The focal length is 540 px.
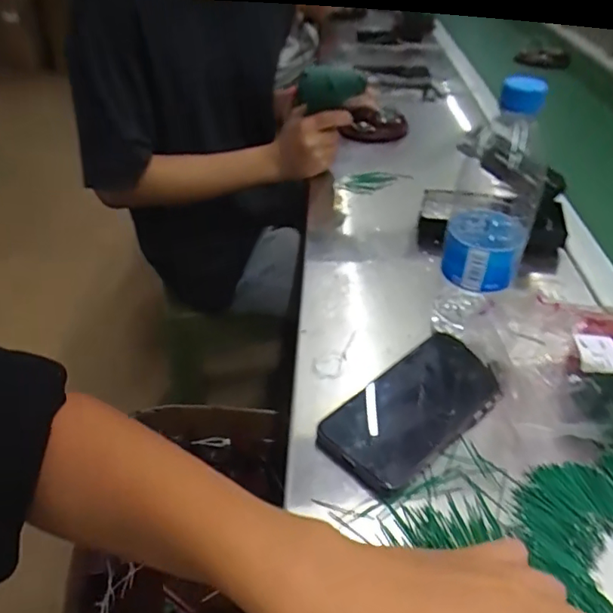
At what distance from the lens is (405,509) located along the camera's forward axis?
365 mm

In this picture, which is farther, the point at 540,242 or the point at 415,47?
the point at 415,47

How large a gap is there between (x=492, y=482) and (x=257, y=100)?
26.22 inches

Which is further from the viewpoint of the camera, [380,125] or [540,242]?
[380,125]

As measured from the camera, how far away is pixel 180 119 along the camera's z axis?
0.702 meters

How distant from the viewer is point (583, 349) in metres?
0.380

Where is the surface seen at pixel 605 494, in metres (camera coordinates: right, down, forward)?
(0.205, 0.129, 0.371)

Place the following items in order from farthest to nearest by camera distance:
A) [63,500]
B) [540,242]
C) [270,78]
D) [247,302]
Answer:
[247,302], [270,78], [540,242], [63,500]

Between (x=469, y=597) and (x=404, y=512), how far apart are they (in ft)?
0.383

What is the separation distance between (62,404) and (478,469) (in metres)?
0.293

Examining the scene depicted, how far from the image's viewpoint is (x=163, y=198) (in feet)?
2.583

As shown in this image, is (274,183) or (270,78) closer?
(274,183)

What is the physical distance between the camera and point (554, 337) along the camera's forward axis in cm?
47.6

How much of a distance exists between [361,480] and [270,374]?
111.6cm

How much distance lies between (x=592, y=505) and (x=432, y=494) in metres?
0.105

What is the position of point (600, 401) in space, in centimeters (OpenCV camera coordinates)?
(21.6, 7.0, 39.8)

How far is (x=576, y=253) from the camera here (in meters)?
0.586

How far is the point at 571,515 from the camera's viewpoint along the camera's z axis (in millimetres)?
353

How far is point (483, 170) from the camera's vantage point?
21.79 inches

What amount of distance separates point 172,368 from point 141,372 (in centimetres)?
10.6

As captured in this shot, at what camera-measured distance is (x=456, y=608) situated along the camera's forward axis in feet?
0.790

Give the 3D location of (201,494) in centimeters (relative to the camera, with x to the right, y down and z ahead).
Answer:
(-5.7, 10.2, 29.5)

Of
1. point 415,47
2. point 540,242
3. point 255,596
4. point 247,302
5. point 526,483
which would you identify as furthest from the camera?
point 415,47
